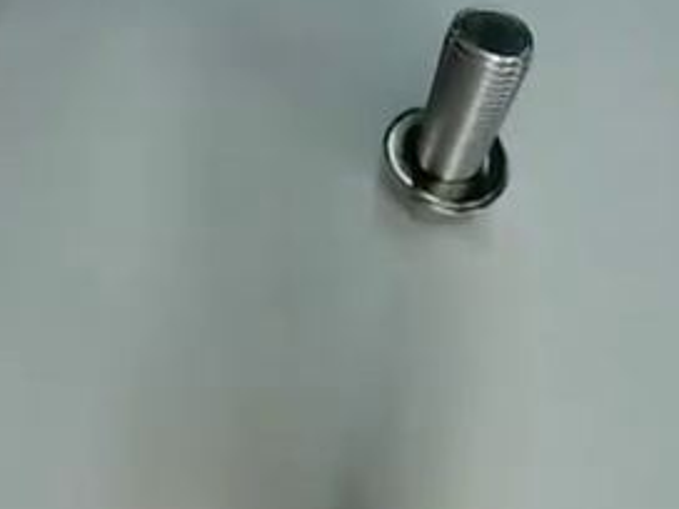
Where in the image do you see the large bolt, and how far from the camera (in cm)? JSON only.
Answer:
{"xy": [463, 106], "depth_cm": 11.9}

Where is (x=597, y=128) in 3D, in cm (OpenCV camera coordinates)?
(9.5, -5.3, 18.1)

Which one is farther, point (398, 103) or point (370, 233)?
point (398, 103)

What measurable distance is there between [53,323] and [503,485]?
0.140 m

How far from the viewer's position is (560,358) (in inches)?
5.70

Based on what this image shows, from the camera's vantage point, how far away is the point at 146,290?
0.149m

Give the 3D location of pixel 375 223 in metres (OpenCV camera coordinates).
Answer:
(0.011, -0.010, 0.159)

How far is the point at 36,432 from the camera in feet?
0.431

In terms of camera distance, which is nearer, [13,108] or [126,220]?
[126,220]

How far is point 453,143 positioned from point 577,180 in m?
0.064

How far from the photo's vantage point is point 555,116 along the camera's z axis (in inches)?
7.14

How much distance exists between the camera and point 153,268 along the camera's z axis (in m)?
0.152

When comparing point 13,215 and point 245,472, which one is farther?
point 13,215

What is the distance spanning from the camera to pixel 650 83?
19.5 cm

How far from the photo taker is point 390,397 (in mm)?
139

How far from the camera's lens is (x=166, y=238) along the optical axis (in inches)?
6.15

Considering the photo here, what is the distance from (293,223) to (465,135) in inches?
2.27

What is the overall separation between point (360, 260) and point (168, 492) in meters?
0.085
